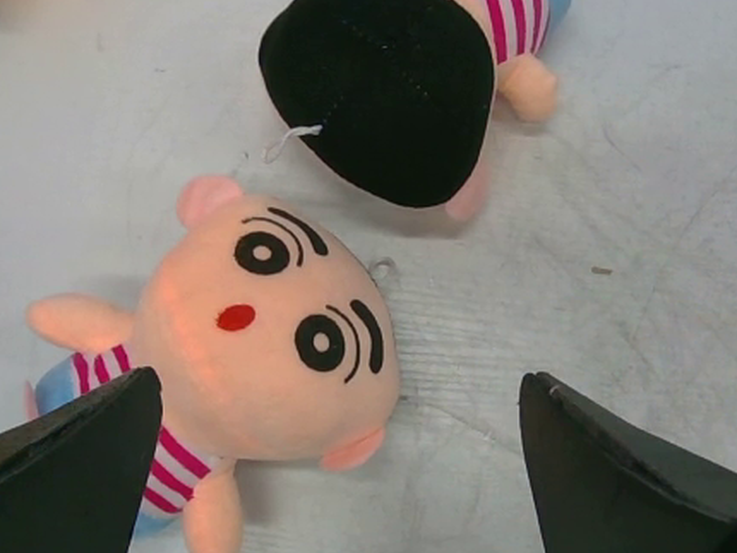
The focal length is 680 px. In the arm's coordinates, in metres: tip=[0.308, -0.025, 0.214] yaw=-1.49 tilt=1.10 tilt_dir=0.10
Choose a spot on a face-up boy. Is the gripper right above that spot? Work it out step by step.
Face-up boy: at (269, 338)
Spot straight below the gripper: (367, 414)
Error right in the picture ≈ -0.036 m
Error up in the picture ≈ 0.027 m
Picture right, in the arm's axes = (cos(yaw), sin(yaw)) = (cos(-1.49), sin(-1.49)) = (0.081, -0.997)
Picture up, in the arm's axes = (-sin(yaw), cos(yaw)) = (0.997, 0.081)
Move = error right * picture right + error up * picture up = -0.036 * (0.081, -0.997) + 0.027 * (0.997, 0.081) = (0.024, 0.038) m
New position = tip + move = (0.308, -0.025) + (0.024, 0.038) = (0.332, 0.013) m
Length of the move = sqrt(0.024^2 + 0.038^2) = 0.045 m
Lined up (within 0.02 m)? 0.045 >= 0.02, so no
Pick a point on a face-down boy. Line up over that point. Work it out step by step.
Face-down boy: at (386, 86)
Spot straight below the gripper: (367, 414)
Error right in the picture ≈ 0.007 m
Error up in the picture ≈ 0.135 m
Picture right, in the arm's axes = (cos(yaw), sin(yaw)) = (cos(-1.49), sin(-1.49)) = (0.081, -0.997)
Picture up, in the arm's axes = (-sin(yaw), cos(yaw)) = (0.997, 0.081)
Move = error right * picture right + error up * picture up = 0.007 * (0.081, -0.997) + 0.135 * (0.997, 0.081) = (0.135, 0.004) m
New position = tip + move = (0.308, -0.025) + (0.135, 0.004) = (0.443, -0.021) m
Length of the move = sqrt(0.135^2 + 0.004^2) = 0.135 m
Lined up before the move (within 0.02 m)? 0.135 >= 0.02, so no
